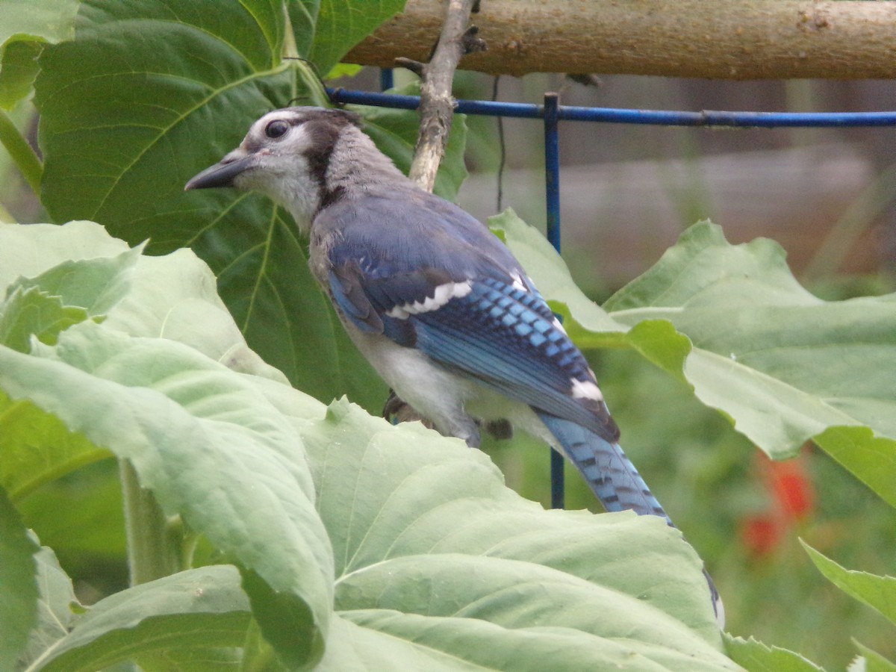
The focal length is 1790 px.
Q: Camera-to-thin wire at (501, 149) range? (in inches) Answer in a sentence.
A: The thin wire at (501, 149) lies at roughly 31.4 inches from the camera.
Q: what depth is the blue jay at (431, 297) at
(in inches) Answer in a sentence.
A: The distance from the camera to the blue jay at (431, 297) comes out to 30.4 inches.
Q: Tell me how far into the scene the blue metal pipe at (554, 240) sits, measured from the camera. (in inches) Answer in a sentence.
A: Relative to the camera, the blue metal pipe at (554, 240) sits at a depth of 28.0 inches.
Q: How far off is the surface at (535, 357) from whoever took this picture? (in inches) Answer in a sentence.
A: The depth of the surface at (535, 357) is 29.6 inches.
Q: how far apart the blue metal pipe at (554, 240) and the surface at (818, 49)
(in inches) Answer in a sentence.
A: The estimated distance from the surface at (818, 49) to the blue metal pipe at (554, 240) is 5.0 inches.
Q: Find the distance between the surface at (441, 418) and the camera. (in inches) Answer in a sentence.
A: In camera coordinates, the surface at (441, 418) has a depth of 29.7 inches.
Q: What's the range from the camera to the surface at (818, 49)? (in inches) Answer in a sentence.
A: The range from the camera to the surface at (818, 49) is 27.5 inches.
